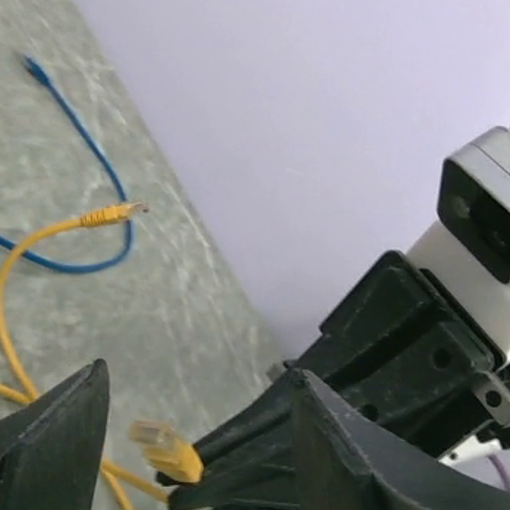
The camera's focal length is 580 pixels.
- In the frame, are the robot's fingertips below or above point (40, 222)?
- below
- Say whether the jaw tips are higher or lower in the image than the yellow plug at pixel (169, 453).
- higher
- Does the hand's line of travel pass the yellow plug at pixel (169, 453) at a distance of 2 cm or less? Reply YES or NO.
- NO
